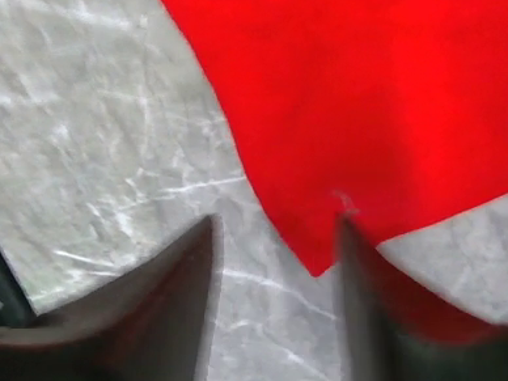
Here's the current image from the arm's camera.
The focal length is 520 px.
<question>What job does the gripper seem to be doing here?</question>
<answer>It seems to be handling the red cloth-like item, perhaps to grasp or fold it.</answer>
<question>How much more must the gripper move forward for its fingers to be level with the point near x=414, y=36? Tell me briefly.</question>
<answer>The point near x=414, y=36 is 1.8 inches ahead.</answer>
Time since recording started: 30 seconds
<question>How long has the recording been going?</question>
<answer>It has been going for 30 seconds.</answer>
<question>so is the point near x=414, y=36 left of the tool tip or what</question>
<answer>No</answer>
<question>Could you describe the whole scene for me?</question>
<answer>A bright red, flat piece of what looks like fabric lies on a grey surface with white, marble-like veins. Two dark, blurry gripper fingers reach in from the bottom of the view, and part of a dark object shows at the lower left edge.</answer>
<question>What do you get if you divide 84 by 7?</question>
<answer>84 divided by 7 is 12.</answer>
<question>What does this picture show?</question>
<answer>It shows a dark gripper close to the corner of a bright red, cloth-like item on a grey, marble-patterned surface.</answer>
